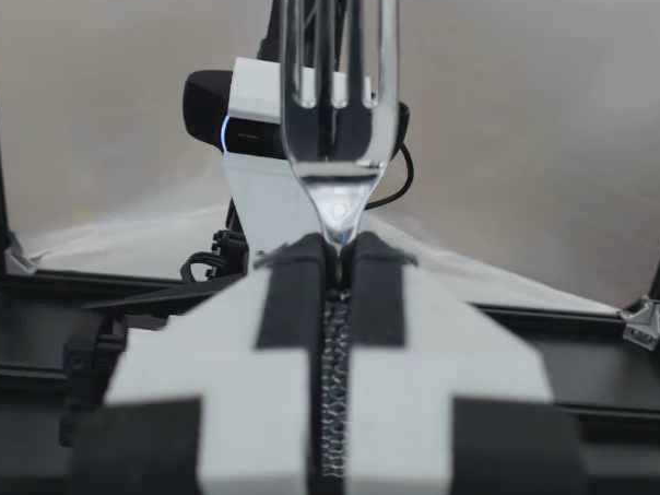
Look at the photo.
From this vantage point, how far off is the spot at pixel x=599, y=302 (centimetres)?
Estimated at 87.6 centimetres.
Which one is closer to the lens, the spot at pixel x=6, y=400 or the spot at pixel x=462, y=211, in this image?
Going with the spot at pixel x=6, y=400.
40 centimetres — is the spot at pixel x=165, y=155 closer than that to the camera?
no
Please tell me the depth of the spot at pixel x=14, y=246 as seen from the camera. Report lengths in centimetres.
The spot at pixel x=14, y=246 sits about 75.3 centimetres away.
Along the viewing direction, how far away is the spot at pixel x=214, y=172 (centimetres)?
Depth: 87.7 centimetres.
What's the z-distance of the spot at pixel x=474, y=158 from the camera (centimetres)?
87.4 centimetres, roughly.
